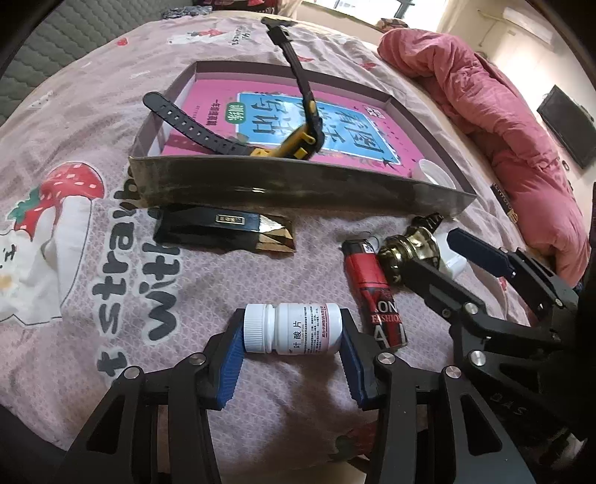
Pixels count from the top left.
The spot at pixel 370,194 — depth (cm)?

Roughly 15.7 centimeters from the viewpoint.

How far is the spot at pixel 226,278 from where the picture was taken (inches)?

4.8 inches.

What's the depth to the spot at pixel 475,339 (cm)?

It's roughly 7.2 centimeters from the lens.

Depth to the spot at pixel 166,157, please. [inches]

4.0 inches from the camera.

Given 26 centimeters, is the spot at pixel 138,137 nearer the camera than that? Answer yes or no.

yes

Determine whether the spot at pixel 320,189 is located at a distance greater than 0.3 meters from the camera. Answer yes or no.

no

